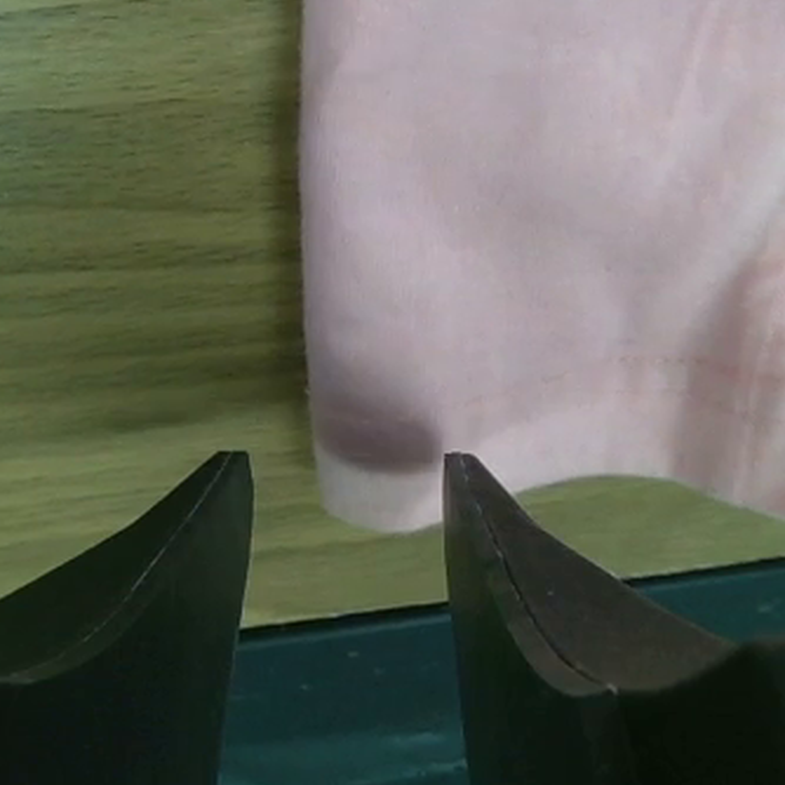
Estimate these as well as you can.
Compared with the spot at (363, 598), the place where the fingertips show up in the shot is higher.
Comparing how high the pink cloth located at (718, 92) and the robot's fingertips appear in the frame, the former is higher.
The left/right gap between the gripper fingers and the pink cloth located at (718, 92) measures 57 millimetres to the right.
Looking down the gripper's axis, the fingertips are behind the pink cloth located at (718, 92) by 38 millimetres.
